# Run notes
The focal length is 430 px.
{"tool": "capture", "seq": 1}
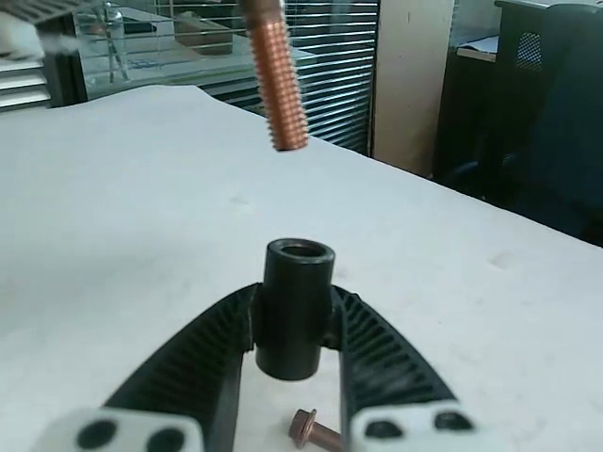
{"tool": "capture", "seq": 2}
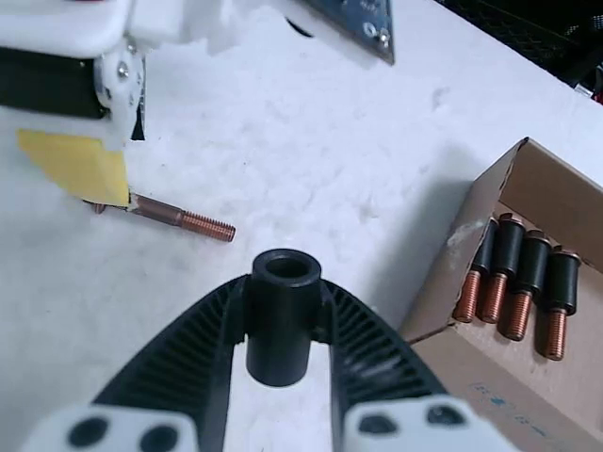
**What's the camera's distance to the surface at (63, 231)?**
20.6cm.

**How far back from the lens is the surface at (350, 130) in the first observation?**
107.5cm.

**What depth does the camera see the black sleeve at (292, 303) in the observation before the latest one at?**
12.0cm.

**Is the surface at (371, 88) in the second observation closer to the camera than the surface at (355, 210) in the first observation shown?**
Yes.

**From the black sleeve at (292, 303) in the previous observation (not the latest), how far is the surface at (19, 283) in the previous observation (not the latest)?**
26.8cm.

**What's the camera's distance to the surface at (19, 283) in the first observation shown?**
30.3cm.

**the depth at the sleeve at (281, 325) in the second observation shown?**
12.0cm.

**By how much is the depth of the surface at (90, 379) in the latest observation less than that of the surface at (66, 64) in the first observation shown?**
41.8cm.

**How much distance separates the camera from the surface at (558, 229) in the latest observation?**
28.6cm.

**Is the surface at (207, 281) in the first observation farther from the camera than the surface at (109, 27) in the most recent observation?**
Yes.

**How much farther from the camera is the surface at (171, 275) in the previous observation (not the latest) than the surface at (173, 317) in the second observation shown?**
12.0cm.

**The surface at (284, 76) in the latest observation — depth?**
29.6cm.

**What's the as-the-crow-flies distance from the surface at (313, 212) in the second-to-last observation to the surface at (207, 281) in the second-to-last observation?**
13.5cm.

